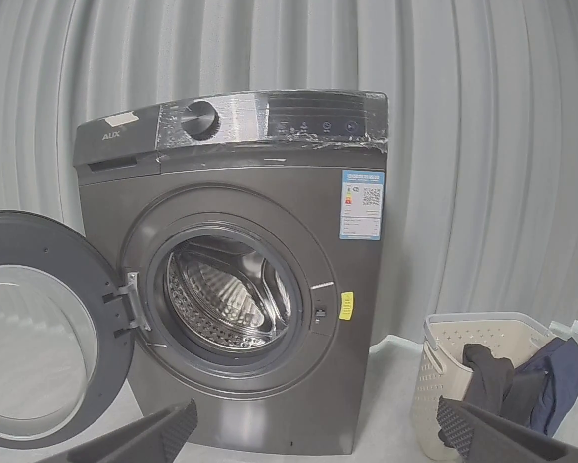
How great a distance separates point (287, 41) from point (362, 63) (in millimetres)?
290

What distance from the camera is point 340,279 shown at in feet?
1.411

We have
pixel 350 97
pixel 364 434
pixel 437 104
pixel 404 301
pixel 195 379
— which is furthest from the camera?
pixel 404 301

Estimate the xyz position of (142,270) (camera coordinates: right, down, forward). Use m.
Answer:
(-0.296, 0.070, 0.481)

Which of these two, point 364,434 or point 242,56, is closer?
point 364,434

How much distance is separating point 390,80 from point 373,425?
116.5cm

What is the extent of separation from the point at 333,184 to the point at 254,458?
0.714 m

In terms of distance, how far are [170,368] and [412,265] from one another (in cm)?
94.8

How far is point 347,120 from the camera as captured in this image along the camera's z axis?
37.9cm

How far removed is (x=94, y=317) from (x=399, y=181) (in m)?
0.985

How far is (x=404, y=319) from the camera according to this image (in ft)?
3.415

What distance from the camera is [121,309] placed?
17.55 inches

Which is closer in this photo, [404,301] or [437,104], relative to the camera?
[437,104]

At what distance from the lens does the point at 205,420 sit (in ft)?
1.743

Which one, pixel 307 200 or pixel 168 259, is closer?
pixel 307 200

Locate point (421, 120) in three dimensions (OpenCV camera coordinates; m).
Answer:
(0.502, -0.449, 0.905)

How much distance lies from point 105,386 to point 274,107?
61.5 cm

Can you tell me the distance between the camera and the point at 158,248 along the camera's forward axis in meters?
0.464

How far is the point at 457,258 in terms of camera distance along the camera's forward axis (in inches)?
37.65

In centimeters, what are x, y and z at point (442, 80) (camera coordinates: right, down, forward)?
(55.9, -59.3, 82.2)

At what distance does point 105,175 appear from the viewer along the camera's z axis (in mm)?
442

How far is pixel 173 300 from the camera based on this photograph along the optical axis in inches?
22.16

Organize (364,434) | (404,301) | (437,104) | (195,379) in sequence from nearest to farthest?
1. (195,379)
2. (364,434)
3. (437,104)
4. (404,301)
